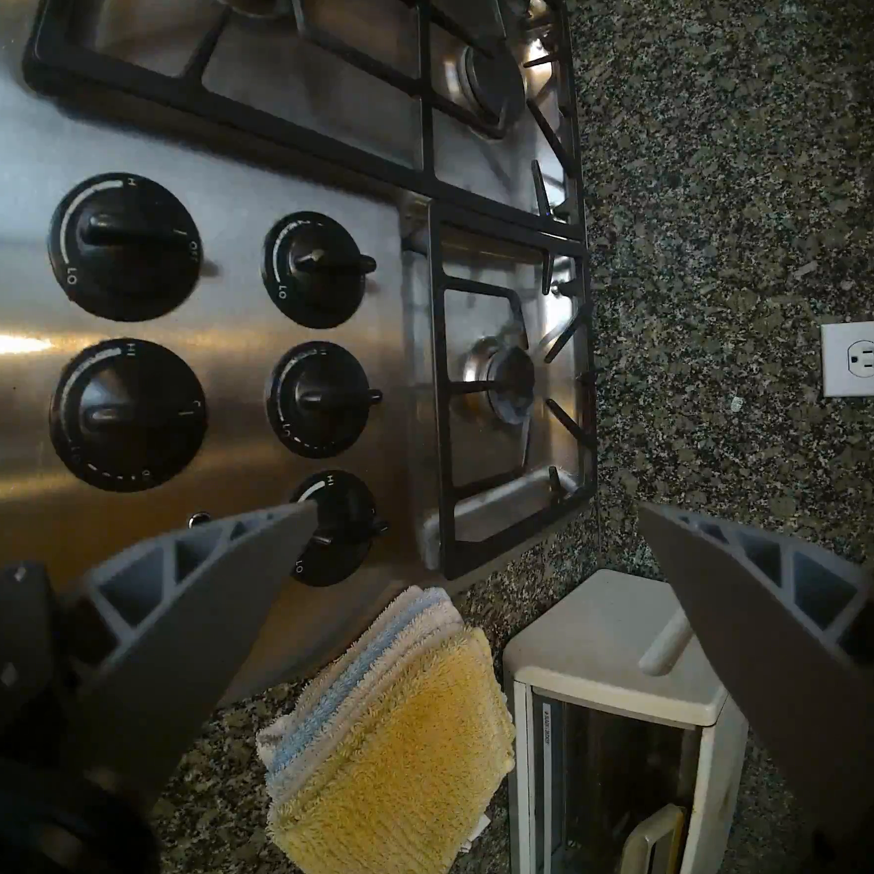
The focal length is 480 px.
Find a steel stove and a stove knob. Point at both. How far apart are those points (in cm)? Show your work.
Steel stove: at (260, 248), depth ≈ 25.3 cm
Stove knob: at (128, 404), depth ≈ 19.6 cm
Gap in the image plane ≈ 9.0 cm
Depth gap = 25.3 - 19.6 = 5.7 cm
Distance = sqrt(gap in the image plane^2 + depth gap^2) = sqrt(9.0^2 + 5.7^2) = 10.7 cm
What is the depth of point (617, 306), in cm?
55.8
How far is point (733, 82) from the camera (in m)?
0.459
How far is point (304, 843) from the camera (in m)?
0.175
